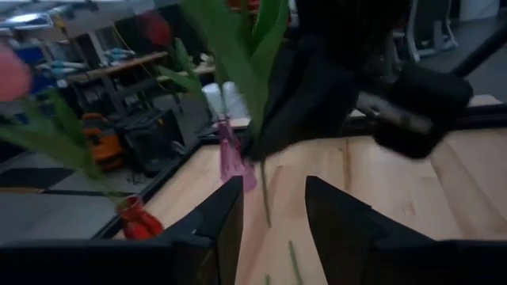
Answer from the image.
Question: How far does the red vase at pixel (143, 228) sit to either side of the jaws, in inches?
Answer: Left: 6.3 inches

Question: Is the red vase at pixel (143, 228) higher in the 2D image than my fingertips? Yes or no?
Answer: No

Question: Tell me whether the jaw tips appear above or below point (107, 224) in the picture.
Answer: Above

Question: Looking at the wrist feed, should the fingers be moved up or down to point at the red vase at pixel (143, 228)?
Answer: Down

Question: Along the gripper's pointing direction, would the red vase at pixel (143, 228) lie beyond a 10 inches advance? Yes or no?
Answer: No

